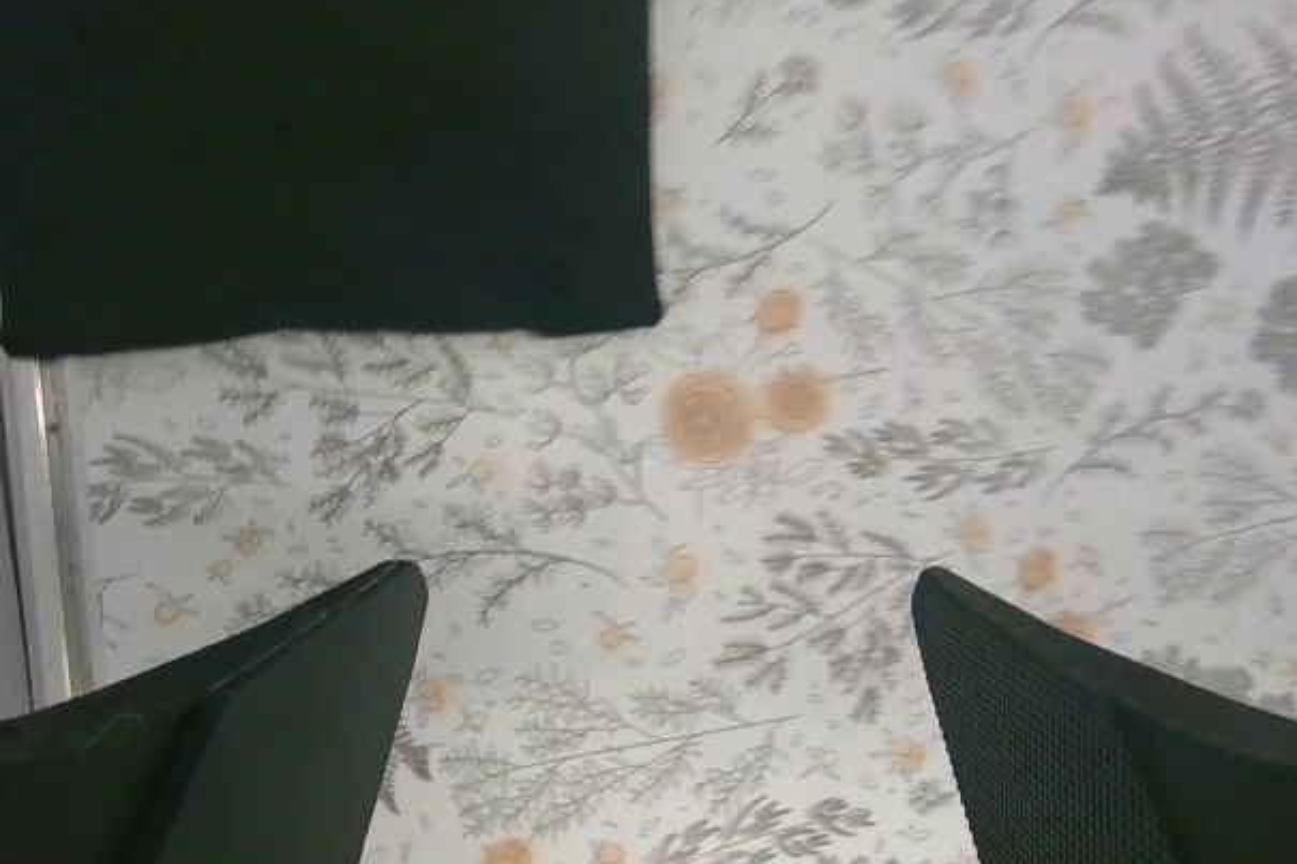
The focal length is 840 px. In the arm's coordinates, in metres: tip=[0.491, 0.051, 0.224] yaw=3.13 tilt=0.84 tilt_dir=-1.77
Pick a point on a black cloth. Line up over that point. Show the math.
Black cloth: pixel (249, 146)
Where the gripper would land: (569, 497)
Offset right in the picture ~ -0.121 m
Offset up in the picture ~ 0.134 m
Picture right, in the arm's axes = (cos(yaw), sin(yaw)) = (cos(3.13), sin(3.13)) = (-1.000, 0.012)
Picture up, in the arm's axes = (-sin(yaw), cos(yaw)) = (-0.012, -1.000)
Move = offset right * picture right + offset up * picture up = -0.121 * (-1.000, 0.012) + 0.134 * (-0.012, -1.000) = (0.119, -0.135) m
New position = tip + move = (0.491, 0.051) + (0.119, -0.135) = (0.610, -0.084) m
Distance to move = sqrt(0.119**2 + (-0.135)**2) = 0.180 m
Already lined up (within 0.02 m)? 0.180 >= 0.02, so no
